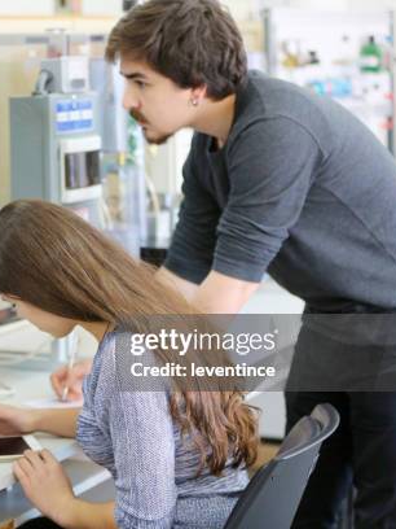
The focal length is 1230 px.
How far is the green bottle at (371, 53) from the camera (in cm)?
497.7
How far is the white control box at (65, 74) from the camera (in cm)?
281.6
